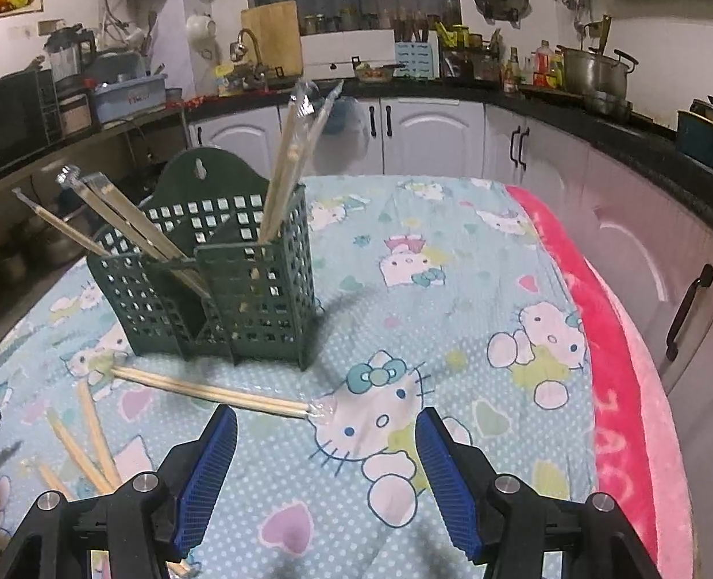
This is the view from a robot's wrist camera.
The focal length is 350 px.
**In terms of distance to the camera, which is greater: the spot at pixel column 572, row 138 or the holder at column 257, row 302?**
spot at pixel column 572, row 138

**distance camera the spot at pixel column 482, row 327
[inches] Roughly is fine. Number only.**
11

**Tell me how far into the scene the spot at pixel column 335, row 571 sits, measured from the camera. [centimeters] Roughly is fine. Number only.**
14

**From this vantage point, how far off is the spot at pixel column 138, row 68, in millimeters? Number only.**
1124

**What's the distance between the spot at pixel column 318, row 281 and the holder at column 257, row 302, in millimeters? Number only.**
130

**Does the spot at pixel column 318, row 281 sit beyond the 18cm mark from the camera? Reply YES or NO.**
YES.

